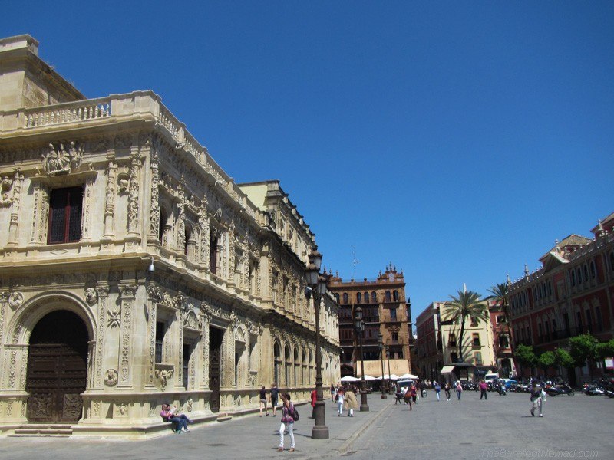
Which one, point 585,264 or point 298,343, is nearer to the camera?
point 298,343

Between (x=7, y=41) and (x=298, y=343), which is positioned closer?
(x=7, y=41)

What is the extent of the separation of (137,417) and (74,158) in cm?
937

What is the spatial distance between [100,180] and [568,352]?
1810 inches

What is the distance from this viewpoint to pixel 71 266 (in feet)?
62.4

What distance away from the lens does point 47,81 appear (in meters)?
23.7

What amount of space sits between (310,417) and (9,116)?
18.4 metres

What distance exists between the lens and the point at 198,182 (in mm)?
24234

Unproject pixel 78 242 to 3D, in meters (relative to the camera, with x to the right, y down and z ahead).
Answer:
(-7.92, 0.44, 19.58)

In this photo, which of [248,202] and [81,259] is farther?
[248,202]

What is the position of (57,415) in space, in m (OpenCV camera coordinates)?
(-8.35, 6.22, 18.88)

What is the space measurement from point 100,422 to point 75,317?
401 cm

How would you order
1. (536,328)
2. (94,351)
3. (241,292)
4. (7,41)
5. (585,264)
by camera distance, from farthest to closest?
1. (536,328)
2. (585,264)
3. (241,292)
4. (7,41)
5. (94,351)

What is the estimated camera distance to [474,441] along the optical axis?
15.3 m

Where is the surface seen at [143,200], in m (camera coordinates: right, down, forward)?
(-5.56, -1.01, 19.27)

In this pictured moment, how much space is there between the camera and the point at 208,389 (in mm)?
23453

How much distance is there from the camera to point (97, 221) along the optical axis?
19.6 meters

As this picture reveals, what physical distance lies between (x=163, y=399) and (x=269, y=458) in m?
6.87

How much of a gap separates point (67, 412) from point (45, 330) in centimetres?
304

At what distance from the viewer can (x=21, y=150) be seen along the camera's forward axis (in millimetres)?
20969

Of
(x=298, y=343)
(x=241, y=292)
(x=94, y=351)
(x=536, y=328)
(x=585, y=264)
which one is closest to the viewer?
(x=94, y=351)

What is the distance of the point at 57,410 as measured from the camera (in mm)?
18922

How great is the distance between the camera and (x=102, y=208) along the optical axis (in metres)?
19.7
